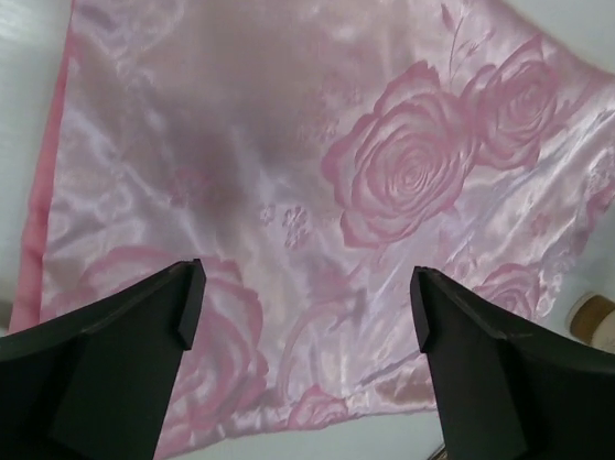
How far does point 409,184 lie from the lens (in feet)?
1.089

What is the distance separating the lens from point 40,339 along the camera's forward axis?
0.276 ft

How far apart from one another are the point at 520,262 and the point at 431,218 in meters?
0.161

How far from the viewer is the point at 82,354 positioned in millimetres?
85

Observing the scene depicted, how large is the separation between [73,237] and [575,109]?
421 millimetres

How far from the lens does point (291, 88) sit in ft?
0.844

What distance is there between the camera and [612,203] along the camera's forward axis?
0.495 metres

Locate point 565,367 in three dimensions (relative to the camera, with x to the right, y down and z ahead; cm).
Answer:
(3.8, 2.0, 6.3)

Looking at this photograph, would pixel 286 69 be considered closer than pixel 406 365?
Yes

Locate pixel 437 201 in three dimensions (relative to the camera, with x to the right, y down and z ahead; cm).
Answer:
(10.7, -2.3, 35.3)

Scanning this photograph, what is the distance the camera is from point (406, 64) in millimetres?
284

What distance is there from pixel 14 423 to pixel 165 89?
0.641 feet

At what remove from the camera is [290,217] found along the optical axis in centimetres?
29.7

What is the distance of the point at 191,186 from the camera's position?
0.257 meters

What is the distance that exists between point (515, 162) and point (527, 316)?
0.224 m

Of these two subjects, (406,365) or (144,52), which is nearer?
(144,52)

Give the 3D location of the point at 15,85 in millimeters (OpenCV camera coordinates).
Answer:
(-136, -68, 204)

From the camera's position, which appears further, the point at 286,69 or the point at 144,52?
the point at 286,69

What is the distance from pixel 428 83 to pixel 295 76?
10.1cm

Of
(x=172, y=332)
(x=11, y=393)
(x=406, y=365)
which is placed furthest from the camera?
(x=406, y=365)

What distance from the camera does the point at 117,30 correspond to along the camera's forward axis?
21.2 cm

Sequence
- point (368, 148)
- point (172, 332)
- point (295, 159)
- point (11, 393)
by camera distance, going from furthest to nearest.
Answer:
point (368, 148) → point (295, 159) → point (172, 332) → point (11, 393)

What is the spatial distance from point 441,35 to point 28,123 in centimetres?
25.1
